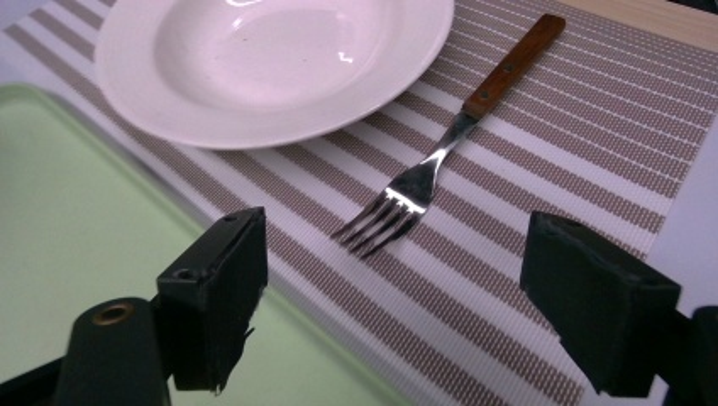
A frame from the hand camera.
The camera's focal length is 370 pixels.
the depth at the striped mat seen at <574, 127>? Around 19.9 cm.
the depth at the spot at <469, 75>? Around 22.4 cm.
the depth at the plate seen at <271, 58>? Around 23.6 cm.
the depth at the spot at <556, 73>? Around 21.8 cm.
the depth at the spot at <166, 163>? Around 21.3 cm.
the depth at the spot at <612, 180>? Around 18.2 cm.
